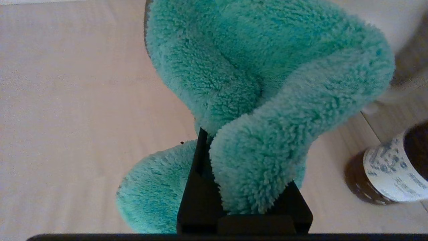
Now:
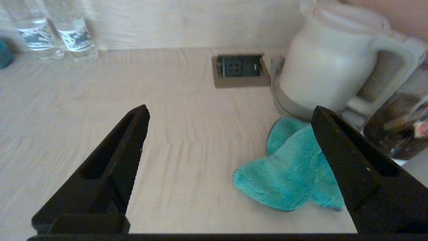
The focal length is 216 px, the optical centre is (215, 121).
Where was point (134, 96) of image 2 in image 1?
[41, 97]
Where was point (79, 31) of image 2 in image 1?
out of view
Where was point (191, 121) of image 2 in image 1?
[138, 132]
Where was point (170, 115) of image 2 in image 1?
[104, 125]
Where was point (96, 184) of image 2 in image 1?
on the gripper
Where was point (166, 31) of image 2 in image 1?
out of view
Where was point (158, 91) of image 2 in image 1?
[80, 85]
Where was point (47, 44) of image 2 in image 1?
out of view
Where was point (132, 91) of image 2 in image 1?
[36, 88]
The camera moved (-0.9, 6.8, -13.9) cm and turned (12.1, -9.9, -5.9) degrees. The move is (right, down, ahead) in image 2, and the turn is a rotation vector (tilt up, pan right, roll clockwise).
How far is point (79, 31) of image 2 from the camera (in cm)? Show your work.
Match in image 1: out of view, so can't triangulate
Estimated depth ≈ 49.7 cm
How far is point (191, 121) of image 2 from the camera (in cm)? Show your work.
Match in image 1: (138, 132)
Lens distortion: small
Corrected for the turn = (138, 132) rotated by (-12.1, 9.9, 5.9) degrees = (173, 171)
Parallax in y = 171 - 121 = 50 px
Pixels from centre = 171 - 121 = 50 px
Depth = (focal length * move down - pixels from centre * move ahead) / parallax = (216 * 6.8 - 50 * (-13.9)) / 50 = (1468.8 - (-695)) / 50 = 2163.8 / 50 = 43.3 cm
